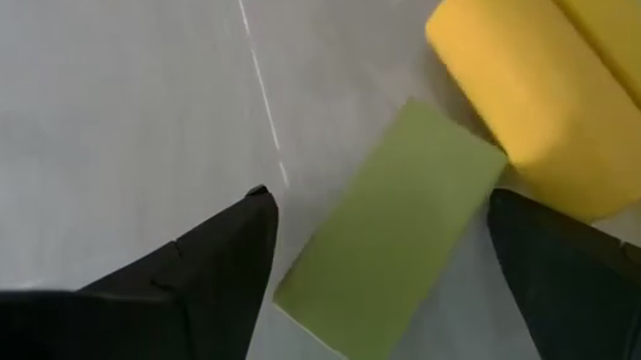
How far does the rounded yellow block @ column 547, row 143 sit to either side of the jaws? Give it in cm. Right: 3.3 cm
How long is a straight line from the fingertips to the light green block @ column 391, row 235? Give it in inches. 0.6 in
